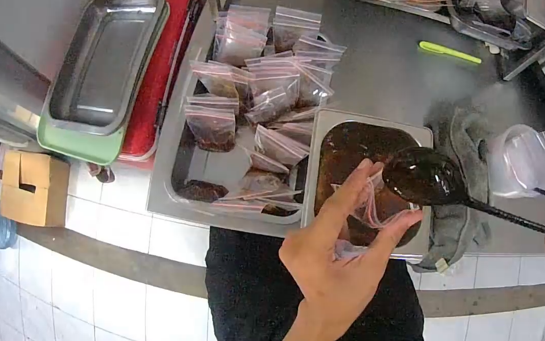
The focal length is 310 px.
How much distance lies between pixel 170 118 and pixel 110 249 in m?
1.07

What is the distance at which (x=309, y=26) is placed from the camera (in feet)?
1.39

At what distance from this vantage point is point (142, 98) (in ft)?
1.55

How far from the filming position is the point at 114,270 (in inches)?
49.43

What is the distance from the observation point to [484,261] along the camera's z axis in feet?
3.66

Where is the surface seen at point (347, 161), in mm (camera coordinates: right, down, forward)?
(89, -10, 365)

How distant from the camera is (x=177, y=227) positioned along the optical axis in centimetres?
124.8

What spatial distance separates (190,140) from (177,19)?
8.87 inches

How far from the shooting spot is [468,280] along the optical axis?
1.15 m

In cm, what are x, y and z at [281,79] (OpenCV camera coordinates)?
(1.0, -12.7, 42.9)

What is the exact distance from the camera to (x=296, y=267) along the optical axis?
21.7cm

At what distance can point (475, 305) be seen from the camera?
1.16 metres

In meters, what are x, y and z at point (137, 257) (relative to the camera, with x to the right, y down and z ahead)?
(-0.602, 0.369, 1.245)

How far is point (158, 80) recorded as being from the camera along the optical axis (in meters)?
0.48

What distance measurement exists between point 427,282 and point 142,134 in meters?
1.20
